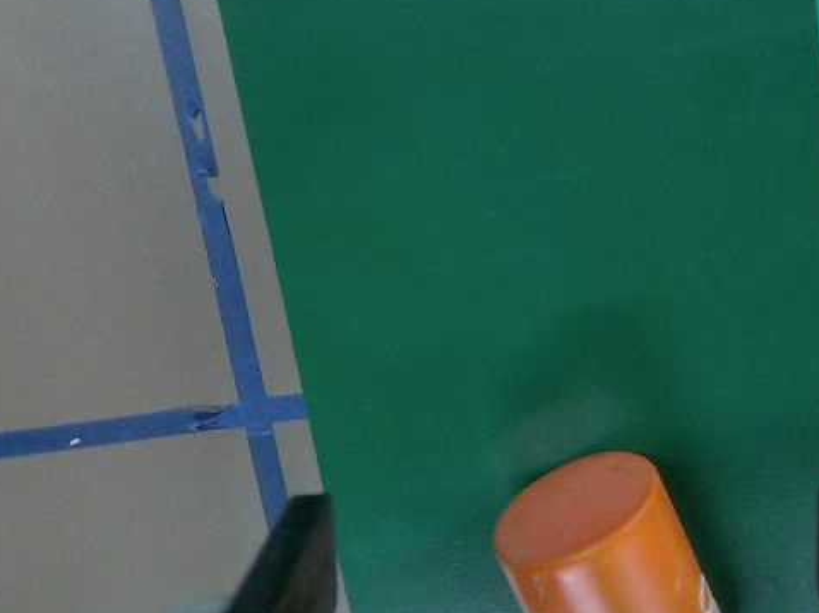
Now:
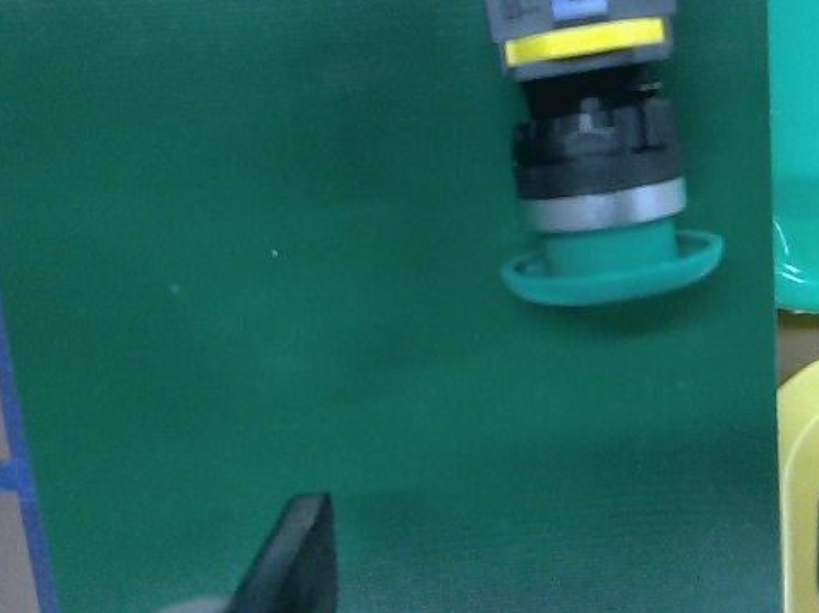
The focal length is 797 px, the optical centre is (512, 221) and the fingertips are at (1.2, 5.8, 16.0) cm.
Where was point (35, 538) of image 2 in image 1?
[262, 468]
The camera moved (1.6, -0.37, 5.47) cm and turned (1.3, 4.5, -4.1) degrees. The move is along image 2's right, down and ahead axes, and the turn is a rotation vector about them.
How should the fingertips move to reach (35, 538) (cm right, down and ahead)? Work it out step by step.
Match in image 1: (262, 468)
Lens distortion: small
Corrected for the turn = (262, 468) rotated by (-1.3, -4.5, 4.1) degrees = (171, 474)
Disparity in x = 171 - 35 = 136 px
Pixels from centre = 171 - 512 = -341 px
Depth = (focal length * move right - pixels from centre * move ahead) / disparity = (797 * 1.6 - (-341) * 5.47) / 136 = (1275.2 - (-1865.27)) / 136 = 3140.47 / 136 = 23.1 cm
Right of the camera = (x - centre x) * depth / focal length = (35 - 512) * 23.1 / 797 = -13.8 cm
Down from the camera = (y - centre y) * depth / focal length = (538 - 221) * 23.1 / 797 = 9.2 cm
Offset = (right, down, depth) - fingertips = (-13.8, 9.2, 23.1) - (1.2, 5.8, 16.0) = (-15.0, 3.4, 7.1) cm
Would closing now pinch that exact spot? no
